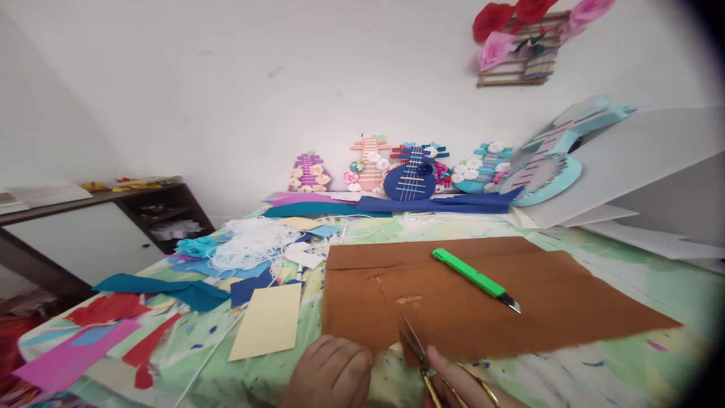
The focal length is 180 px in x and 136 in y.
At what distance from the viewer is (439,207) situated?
65.2 cm

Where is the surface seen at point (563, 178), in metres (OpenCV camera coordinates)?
(0.546, -0.098, 0.488)

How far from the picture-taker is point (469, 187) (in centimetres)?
83.6

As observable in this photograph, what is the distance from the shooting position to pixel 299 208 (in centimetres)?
72.2

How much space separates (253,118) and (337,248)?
1008 mm

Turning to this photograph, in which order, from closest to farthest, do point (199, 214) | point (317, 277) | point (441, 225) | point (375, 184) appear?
point (317, 277)
point (441, 225)
point (375, 184)
point (199, 214)

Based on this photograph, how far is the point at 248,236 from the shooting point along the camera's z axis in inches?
18.71

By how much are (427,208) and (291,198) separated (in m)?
0.596

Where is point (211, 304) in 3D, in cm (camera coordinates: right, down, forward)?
(-27.1, 23.4, 31.5)

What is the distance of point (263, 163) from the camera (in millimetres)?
1093

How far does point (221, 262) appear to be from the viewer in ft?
1.350

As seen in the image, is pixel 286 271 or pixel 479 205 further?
pixel 479 205

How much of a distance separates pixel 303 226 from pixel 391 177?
423 millimetres

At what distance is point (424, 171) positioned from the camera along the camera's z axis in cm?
71.0

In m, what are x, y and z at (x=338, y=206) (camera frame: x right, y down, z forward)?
(-0.104, 0.004, 0.688)

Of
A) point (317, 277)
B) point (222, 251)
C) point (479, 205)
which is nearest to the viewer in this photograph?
point (317, 277)

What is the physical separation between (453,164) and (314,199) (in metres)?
0.668

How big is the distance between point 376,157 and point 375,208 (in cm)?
33.3

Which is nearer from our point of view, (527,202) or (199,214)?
(527,202)

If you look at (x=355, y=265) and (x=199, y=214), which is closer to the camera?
(x=355, y=265)

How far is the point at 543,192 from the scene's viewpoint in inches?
20.38

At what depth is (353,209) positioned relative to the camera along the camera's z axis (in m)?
0.664

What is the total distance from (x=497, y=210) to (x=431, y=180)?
0.882 feet
